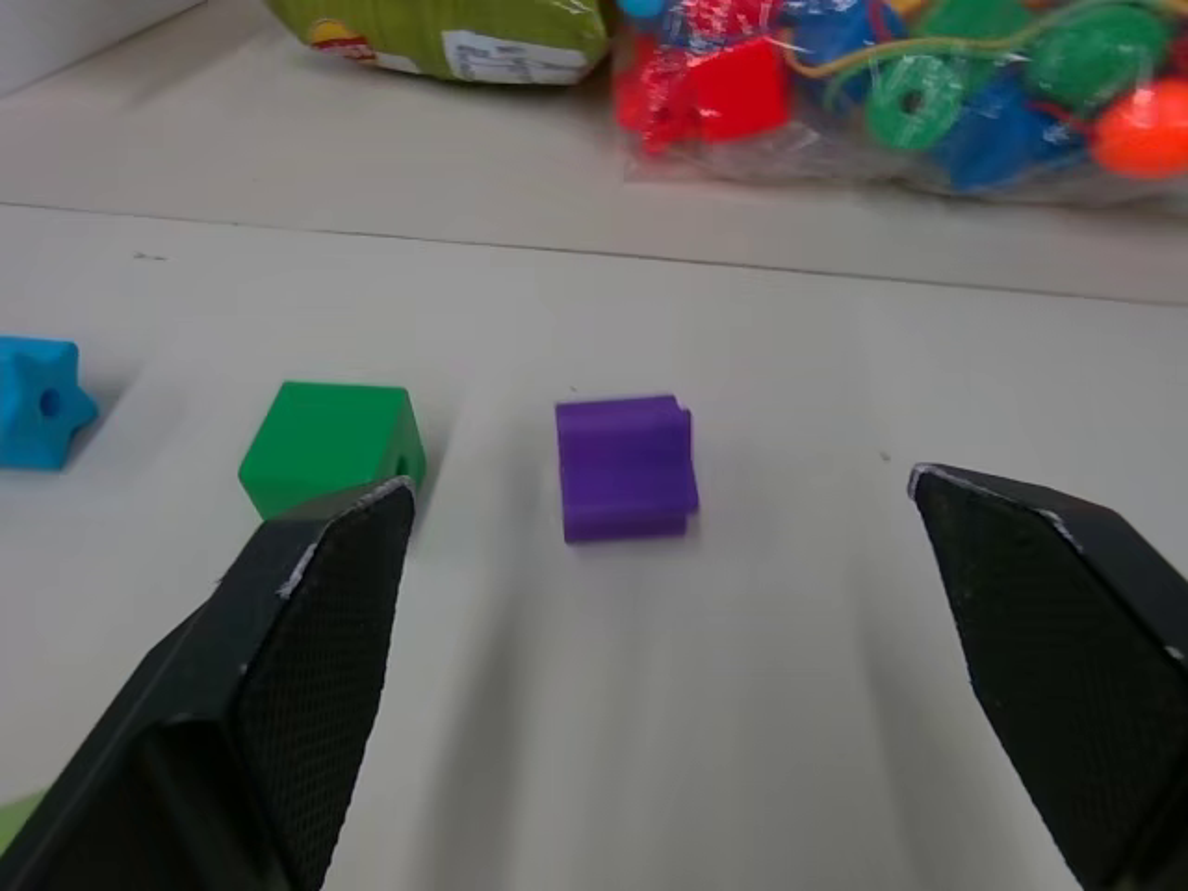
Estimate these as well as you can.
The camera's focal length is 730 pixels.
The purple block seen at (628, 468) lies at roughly 164 millimeters from the camera.
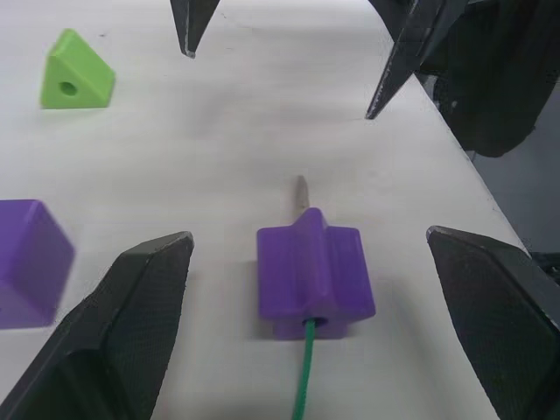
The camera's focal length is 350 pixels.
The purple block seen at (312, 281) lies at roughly 92 millimeters from the camera.
